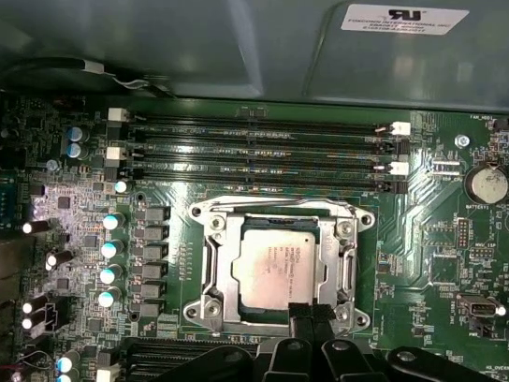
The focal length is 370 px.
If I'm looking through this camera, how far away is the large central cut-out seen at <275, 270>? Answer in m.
Somewhere near 0.197 meters.
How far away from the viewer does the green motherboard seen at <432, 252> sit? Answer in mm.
Depth: 206 millimeters.
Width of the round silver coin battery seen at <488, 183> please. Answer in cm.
Close to 2.3 centimeters.
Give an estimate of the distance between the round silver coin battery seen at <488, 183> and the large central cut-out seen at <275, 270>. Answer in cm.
Around 12.5 centimeters.
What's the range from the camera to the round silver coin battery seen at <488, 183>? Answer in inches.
It's 7.9 inches away.
